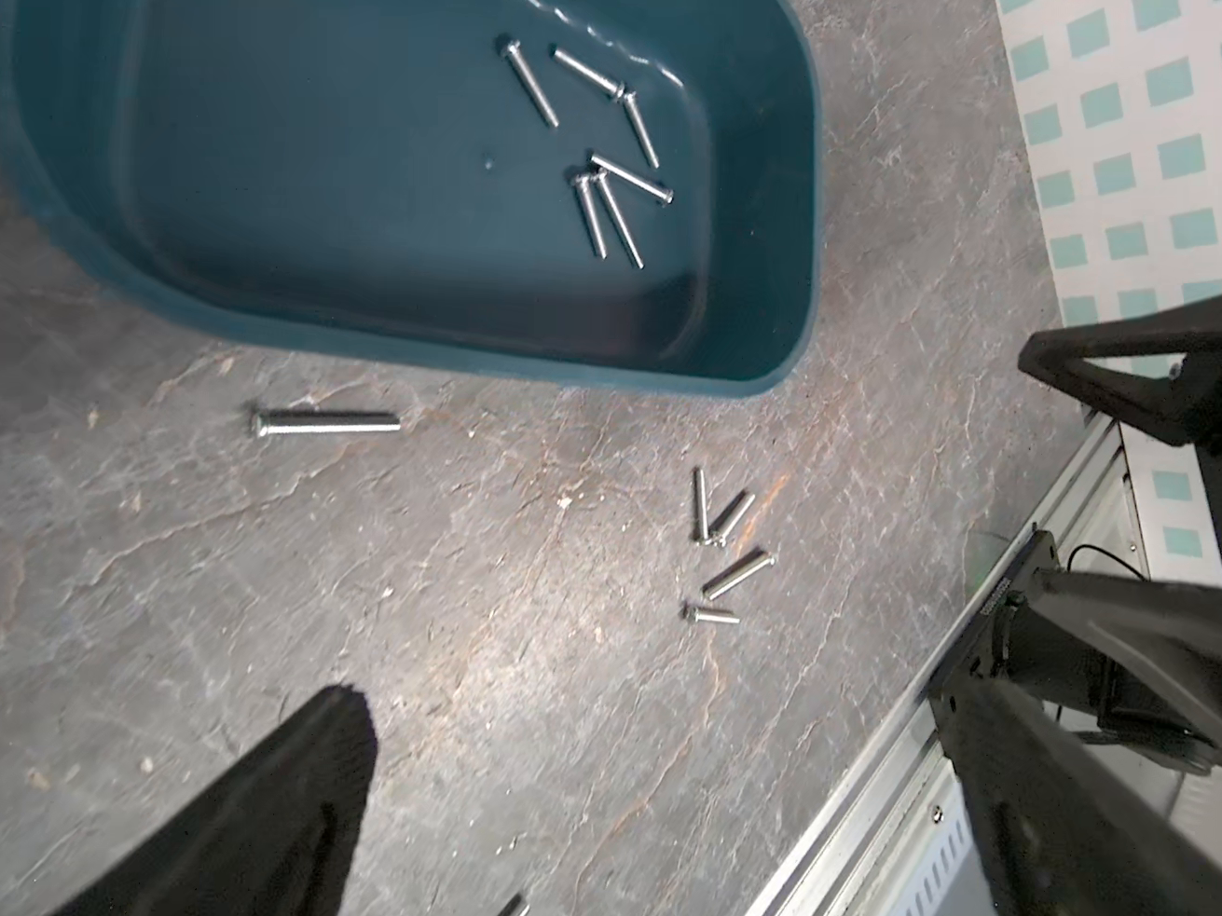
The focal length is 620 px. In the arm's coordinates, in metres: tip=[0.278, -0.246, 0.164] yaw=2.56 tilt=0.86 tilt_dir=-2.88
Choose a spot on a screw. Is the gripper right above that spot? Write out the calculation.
Screw: pixel (513, 47)
Spot straight below the gripper: (387, 581)
Error right in the image ≈ 0.033 m
Error up in the image ≈ 0.185 m
Image right, in the arm's axes = (cos(yaw), sin(yaw)) = (cos(2.56), sin(2.56)) = (-0.836, 0.549)
Image up, in the arm's axes = (-sin(yaw), cos(yaw)) = (-0.549, -0.836)
Move = error right * image right + error up * image up = 0.033 * (-0.836, 0.549) + 0.185 * (-0.549, -0.836) = (-0.129, -0.137) m
New position = tip + move = (0.278, -0.246) + (-0.129, -0.137) = (0.149, -0.383) m
Length of the move = sqrt((-0.129)^2 + (-0.137)^2) = 0.188 m
Lined up (within 0.02 m)? 0.188 >= 0.02, so no
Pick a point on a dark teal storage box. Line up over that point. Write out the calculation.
Dark teal storage box: pixel (270, 137)
Spot straight below the gripper: (387, 581)
Error right in the image ≈ -0.044 m
Error up in the image ≈ 0.132 m
Image right, in the arm's axes = (cos(yaw), sin(yaw)) = (cos(2.56), sin(2.56)) = (-0.836, 0.549)
Image up, in the arm's axes = (-sin(yaw), cos(yaw)) = (-0.549, -0.836)
Move = error right * image right + error up * image up = -0.044 * (-0.836, 0.549) + 0.132 * (-0.549, -0.836) = (-0.036, -0.135) m
New position = tip + move = (0.278, -0.246) + (-0.036, -0.135) = (0.242, -0.381) m
Length of the move = sqrt((-0.036)^2 + (-0.135)^2) = 0.140 m
Lined up to begin with (within 0.02 m)? 0.140 >= 0.02, so no
